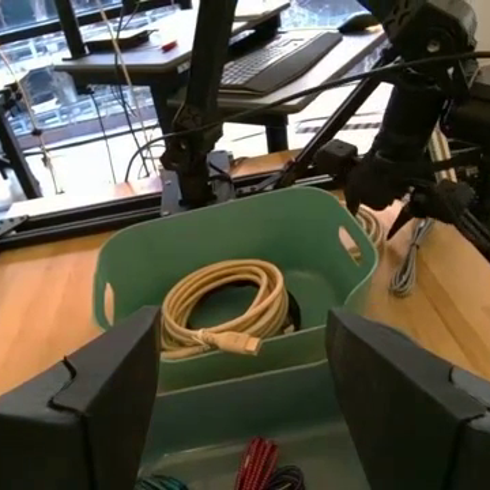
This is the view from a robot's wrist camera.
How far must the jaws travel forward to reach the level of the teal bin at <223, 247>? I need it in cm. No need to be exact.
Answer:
41cm
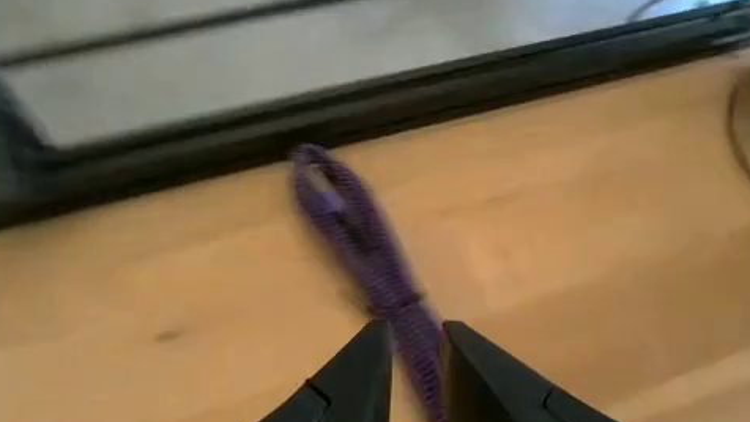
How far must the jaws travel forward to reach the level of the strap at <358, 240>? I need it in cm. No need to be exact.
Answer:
10cm
